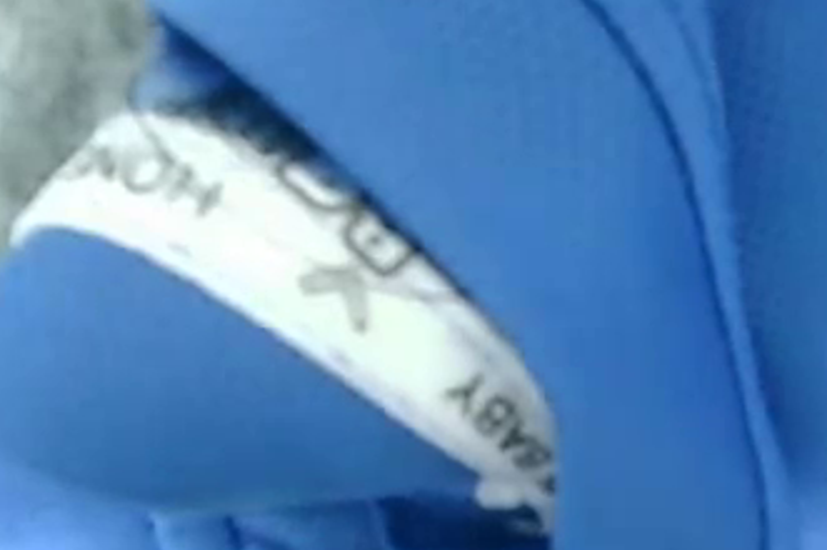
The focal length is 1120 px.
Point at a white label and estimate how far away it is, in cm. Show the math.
Pixel: (231, 216)
Opposite edges: (81, 153), (550, 415)
Span in the image = sqrt((550 - 81)^2 + (415 - 153)^2) = 537 px
Actual span: about 4.2 cm
Depth = focal length * actual span / span in the image = 1120 * 4.2 / 537 = 8.8 cm
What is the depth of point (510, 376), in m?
0.094
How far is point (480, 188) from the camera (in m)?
0.087
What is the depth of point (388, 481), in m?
0.094
